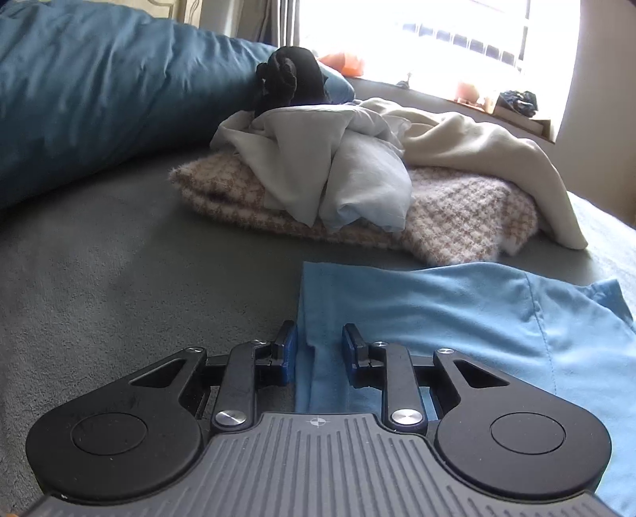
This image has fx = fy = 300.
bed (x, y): column 119, row 278
